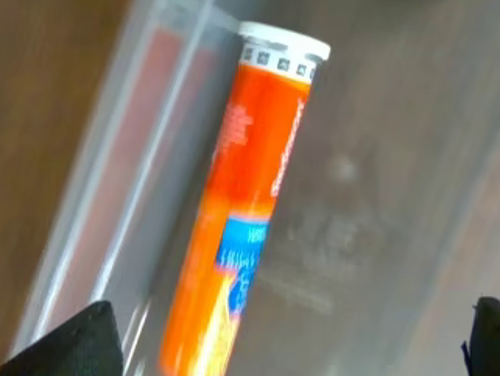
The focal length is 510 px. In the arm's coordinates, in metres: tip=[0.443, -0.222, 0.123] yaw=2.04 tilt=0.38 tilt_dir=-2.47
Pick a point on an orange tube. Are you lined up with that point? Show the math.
Orange tube: at (282, 53)
Spot straight below the gripper: (320, 203)
Offset right in the image ≈ -0.013 m
Offset up in the image ≈ 0.059 m
Image right, in the arm's axes = (cos(yaw), sin(yaw)) = (cos(2.04), sin(2.04)) = (-0.452, 0.892)
Image up, in the arm's axes = (-sin(yaw), cos(yaw)) = (-0.892, -0.452)
Move = offset right × image right + offset up × image up = -0.013 × (-0.452, 0.892) + 0.059 × (-0.892, -0.452) = (-0.047, -0.038) m
Goal = tip + move = (0.443, -0.222) + (-0.047, -0.038) = (0.396, -0.260) m
Length of the move = √((-0.047)² + (-0.038)²) = 0.060 m
Lined up (within 0.02 m)? 0.060 ≥ 0.02, so no
